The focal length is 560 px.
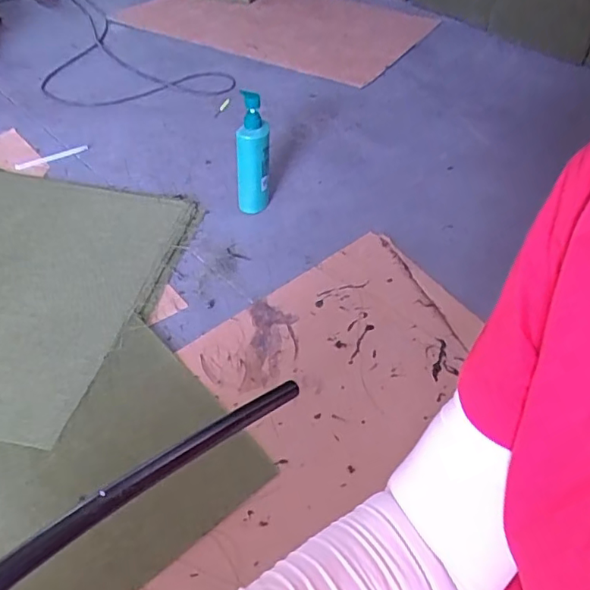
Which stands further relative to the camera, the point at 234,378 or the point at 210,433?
the point at 234,378

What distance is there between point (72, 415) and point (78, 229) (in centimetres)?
43.3

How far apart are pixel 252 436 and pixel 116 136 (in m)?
0.948

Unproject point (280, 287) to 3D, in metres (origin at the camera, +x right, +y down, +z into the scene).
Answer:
(-0.030, -0.016, 1.121)

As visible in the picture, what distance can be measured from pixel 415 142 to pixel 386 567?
142.4 centimetres

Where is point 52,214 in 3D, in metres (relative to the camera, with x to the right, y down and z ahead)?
(-0.510, -0.170, 1.175)

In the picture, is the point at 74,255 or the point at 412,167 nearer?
the point at 74,255

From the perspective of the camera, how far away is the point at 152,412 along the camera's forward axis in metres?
0.879

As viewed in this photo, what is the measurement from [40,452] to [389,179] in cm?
101.1

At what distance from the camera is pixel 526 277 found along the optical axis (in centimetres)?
28.1

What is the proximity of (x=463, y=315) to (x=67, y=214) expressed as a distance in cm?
83.2

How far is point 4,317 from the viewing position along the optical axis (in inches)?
38.30

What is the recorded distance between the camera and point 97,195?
4.118 feet

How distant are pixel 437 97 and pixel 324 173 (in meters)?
0.650

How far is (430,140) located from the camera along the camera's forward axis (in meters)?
1.571

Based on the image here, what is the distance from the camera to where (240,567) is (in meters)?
0.731

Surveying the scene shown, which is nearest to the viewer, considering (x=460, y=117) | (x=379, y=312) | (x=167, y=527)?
(x=167, y=527)

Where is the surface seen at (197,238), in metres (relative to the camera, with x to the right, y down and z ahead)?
(-0.210, -0.122, 1.201)

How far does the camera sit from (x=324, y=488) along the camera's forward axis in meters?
0.812

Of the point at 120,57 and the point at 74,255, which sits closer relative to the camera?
the point at 74,255

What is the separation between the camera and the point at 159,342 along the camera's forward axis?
3.205 feet

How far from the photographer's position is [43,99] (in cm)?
157.1

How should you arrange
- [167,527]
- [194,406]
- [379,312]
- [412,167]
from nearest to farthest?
[167,527]
[194,406]
[379,312]
[412,167]
